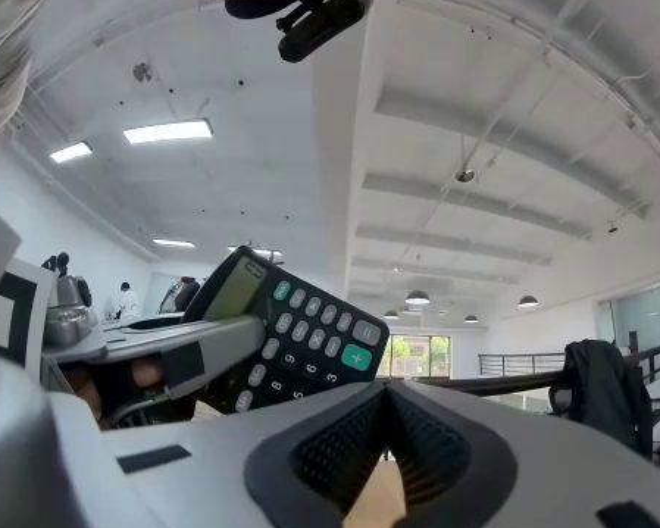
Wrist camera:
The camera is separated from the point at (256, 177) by 4.03 m.
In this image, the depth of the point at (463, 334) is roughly 6.13 m.
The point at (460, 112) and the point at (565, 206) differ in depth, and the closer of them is the point at (460, 112).
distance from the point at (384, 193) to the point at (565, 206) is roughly 3.56 m
